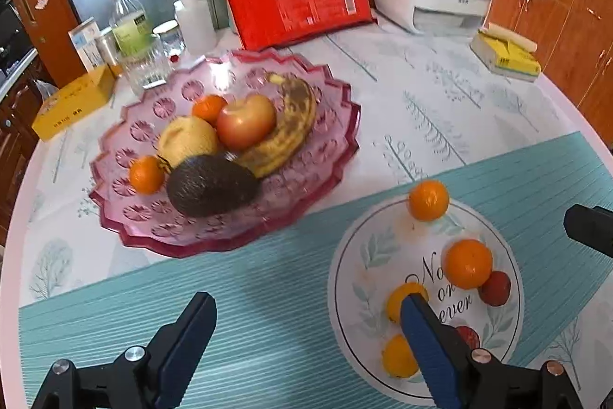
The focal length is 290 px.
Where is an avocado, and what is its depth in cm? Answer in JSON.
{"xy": [209, 185], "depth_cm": 22.3}
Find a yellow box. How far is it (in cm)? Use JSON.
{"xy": [75, 101], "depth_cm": 36.0}
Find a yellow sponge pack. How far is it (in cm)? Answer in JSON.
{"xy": [508, 54], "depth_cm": 37.1}
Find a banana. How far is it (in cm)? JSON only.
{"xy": [293, 126], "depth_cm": 26.3}
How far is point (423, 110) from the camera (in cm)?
34.7
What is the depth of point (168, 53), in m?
0.447
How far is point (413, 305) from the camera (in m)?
0.103
